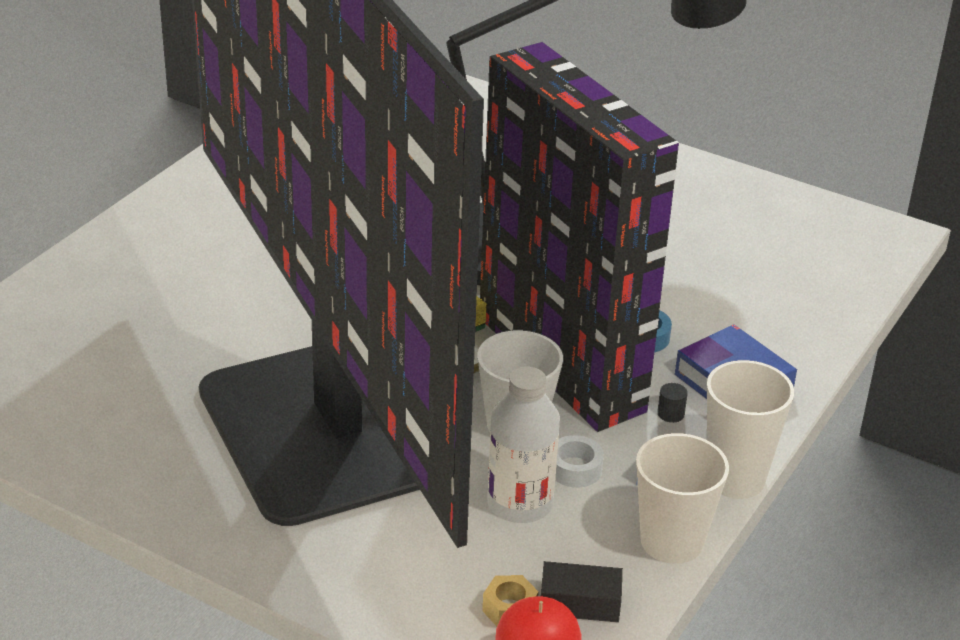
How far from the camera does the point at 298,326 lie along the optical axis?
5.508 feet

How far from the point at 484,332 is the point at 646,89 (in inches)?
92.84

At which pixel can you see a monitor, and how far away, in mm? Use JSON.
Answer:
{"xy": [356, 248], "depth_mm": 1313}

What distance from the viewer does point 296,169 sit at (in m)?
1.412

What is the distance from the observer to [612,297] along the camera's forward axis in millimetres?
1475

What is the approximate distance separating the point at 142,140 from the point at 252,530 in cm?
237.5

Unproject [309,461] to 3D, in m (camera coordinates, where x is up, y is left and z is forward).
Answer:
(-0.124, 0.149, 1.506)

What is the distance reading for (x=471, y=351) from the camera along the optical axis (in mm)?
1154

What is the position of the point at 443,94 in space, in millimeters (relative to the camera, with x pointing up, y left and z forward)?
(141, 23, 1076)

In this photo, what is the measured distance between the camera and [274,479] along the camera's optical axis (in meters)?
1.486

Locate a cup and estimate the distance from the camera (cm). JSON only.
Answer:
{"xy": [675, 513], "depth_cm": 138.9}

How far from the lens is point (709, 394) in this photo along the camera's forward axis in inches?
57.16

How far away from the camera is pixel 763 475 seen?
149.0cm

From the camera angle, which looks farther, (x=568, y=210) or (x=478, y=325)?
(x=478, y=325)

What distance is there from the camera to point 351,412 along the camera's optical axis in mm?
1521

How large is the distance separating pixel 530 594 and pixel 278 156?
422 mm

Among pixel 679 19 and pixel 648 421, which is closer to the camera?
pixel 648 421

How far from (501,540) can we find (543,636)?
171mm
